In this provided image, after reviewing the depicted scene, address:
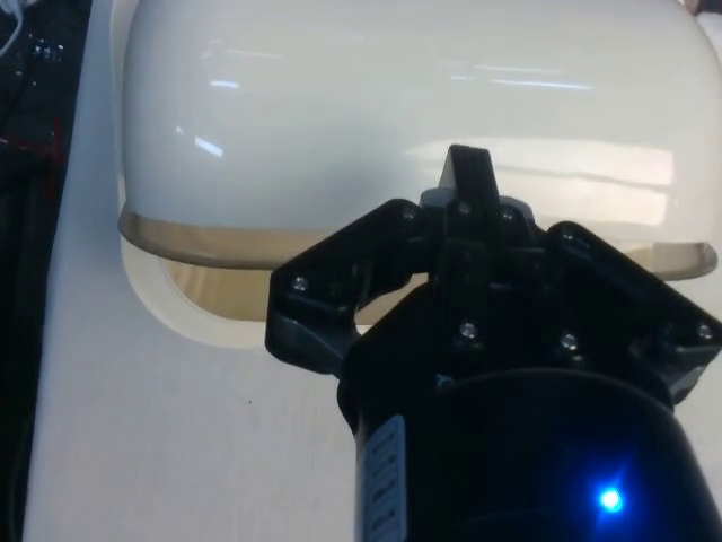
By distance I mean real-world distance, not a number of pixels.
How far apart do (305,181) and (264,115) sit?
33 millimetres

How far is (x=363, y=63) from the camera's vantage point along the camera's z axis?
1.008 feet

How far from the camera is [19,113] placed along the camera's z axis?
3.996 ft

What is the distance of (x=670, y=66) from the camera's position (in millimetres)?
333

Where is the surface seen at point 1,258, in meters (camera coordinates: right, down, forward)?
(-0.673, -0.047, 1.290)

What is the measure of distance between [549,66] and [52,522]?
1.972 ft

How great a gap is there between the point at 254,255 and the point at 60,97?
3.508 feet

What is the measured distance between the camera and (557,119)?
1.062ft

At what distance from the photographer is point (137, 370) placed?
61.2 centimetres

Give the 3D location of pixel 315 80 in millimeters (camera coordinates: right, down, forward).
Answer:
(-21, -90, 305)

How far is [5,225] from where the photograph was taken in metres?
1.273

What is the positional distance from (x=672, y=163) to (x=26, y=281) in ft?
4.111

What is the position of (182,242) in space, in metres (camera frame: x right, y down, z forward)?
(-0.082, -0.019, 0.312)

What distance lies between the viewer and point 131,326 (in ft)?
1.959

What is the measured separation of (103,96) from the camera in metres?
0.529

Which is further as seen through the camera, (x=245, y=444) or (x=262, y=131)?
(x=245, y=444)

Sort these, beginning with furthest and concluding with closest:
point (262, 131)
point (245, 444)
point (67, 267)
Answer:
point (245, 444) → point (67, 267) → point (262, 131)

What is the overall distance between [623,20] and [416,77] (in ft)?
0.347

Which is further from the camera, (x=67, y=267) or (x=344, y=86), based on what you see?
(x=67, y=267)

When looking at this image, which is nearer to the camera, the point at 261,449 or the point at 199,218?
the point at 199,218

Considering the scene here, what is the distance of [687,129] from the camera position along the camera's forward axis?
33.6 centimetres

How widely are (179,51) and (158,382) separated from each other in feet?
1.253

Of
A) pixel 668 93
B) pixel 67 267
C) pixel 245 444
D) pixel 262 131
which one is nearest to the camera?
pixel 262 131
